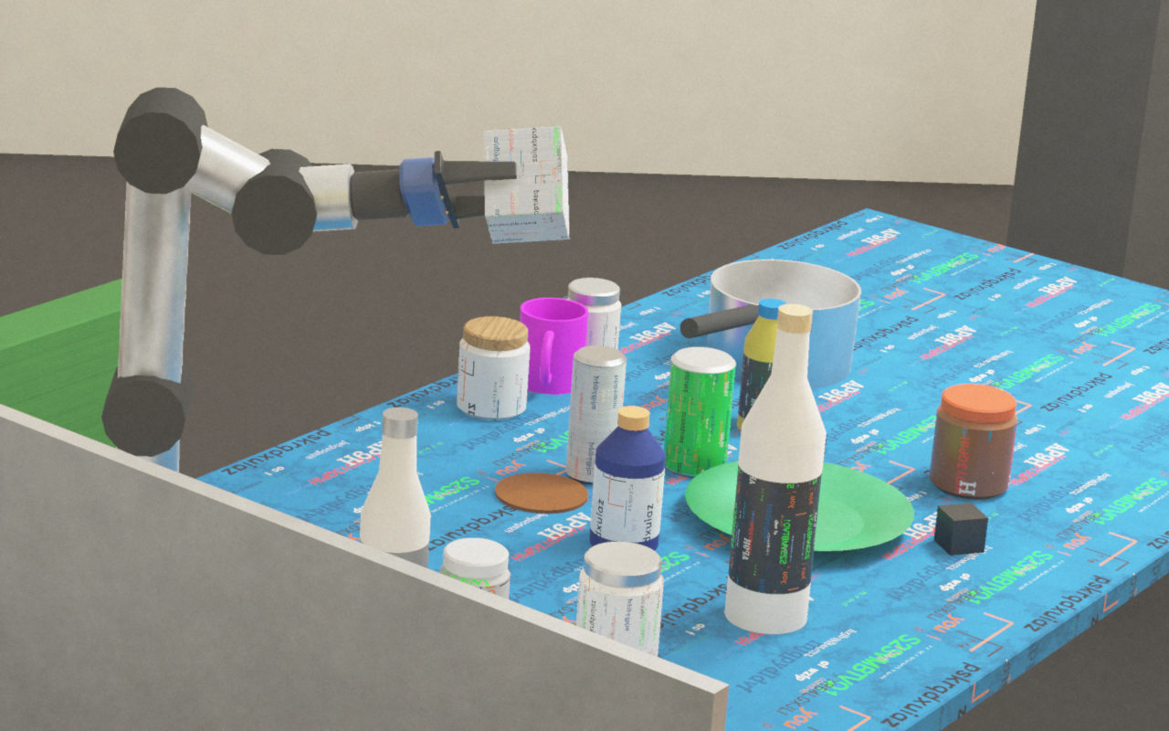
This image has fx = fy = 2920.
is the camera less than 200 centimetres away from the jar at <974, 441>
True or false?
False
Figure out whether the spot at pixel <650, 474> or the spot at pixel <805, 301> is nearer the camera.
The spot at pixel <650, 474>
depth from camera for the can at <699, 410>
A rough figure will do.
296 centimetres
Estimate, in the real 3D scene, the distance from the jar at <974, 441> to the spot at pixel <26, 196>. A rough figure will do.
358 centimetres
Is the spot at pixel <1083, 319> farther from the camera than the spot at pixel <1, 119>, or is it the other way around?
The spot at pixel <1, 119>
